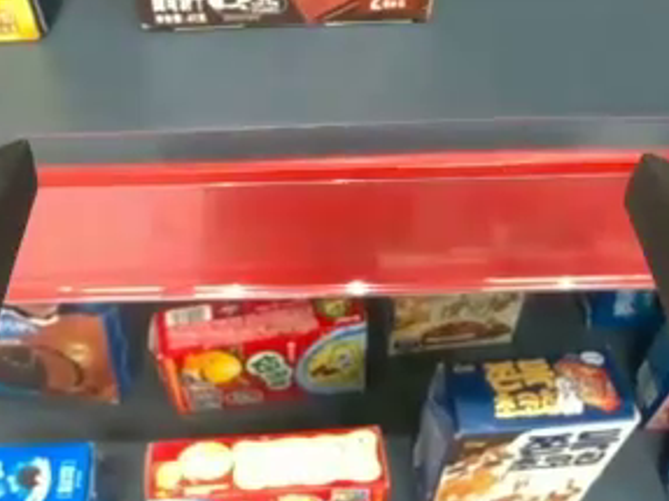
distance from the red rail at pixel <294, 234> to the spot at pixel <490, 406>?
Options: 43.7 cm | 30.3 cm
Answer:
30.3 cm
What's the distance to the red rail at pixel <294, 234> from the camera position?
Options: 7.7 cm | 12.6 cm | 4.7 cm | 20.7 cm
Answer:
20.7 cm
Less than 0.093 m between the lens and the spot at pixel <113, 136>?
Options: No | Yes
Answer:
No
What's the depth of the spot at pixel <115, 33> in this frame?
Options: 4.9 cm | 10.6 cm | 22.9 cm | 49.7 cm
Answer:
22.9 cm
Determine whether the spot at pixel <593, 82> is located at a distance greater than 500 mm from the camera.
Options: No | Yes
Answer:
No
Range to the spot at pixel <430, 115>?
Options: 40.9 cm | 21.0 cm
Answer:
21.0 cm
